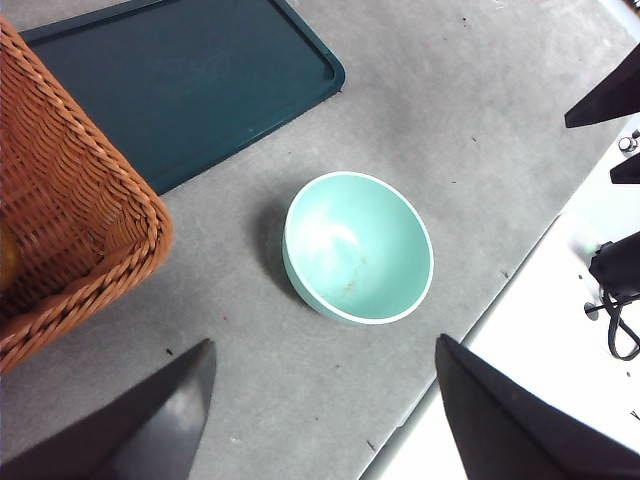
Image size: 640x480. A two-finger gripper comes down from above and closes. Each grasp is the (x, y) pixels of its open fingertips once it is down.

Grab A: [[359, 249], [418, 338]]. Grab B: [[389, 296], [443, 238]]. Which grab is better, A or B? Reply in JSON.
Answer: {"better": "A", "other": "finger_hits_object"}

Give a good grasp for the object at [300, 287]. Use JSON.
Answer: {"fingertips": [[354, 249], [434, 250]]}

